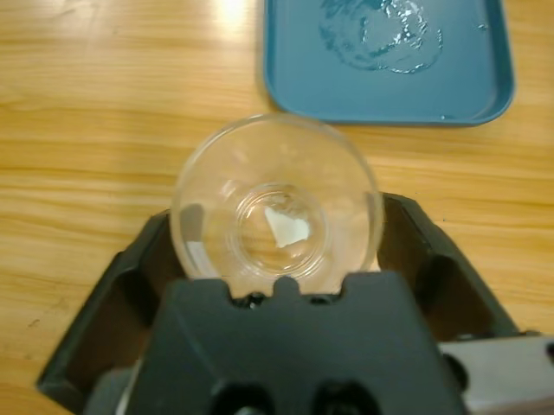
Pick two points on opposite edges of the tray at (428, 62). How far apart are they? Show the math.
Real span ~ 17.1 cm
Opposite edges: (264, 62), (511, 62)
Span in the image = 511 - 264 = 247 px
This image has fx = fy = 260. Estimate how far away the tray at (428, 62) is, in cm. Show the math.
Distance from the camera = focal length * real span / span in the image = 260 * 17.1 / 247 = 18.0 cm
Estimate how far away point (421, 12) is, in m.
0.185
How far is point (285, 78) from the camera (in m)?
0.180
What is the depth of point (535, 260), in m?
0.168
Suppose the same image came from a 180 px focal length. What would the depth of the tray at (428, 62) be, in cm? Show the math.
Distance from the camera = focal length * real span / span in the image = 180 * 17.1 / 247 = 12.5 cm
